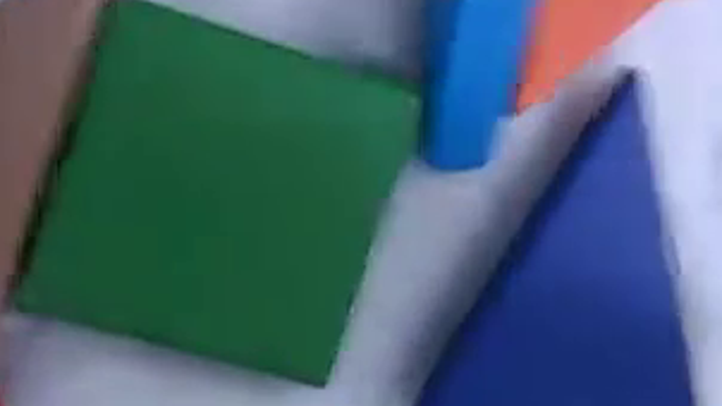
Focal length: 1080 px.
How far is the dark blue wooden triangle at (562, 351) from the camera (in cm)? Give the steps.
True size ≈ 3.2 cm
Edges: (428, 375), (682, 330)
Apparent size = sqrt((682 - 428)^2 + (375 - 330)^2) = 258 px
Distance from the camera = focal length * true size / apparent size = 1080 * 3.2 / 258 = 13.4 cm
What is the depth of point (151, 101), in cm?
12.0
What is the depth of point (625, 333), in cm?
13.3
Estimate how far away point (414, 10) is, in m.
0.129
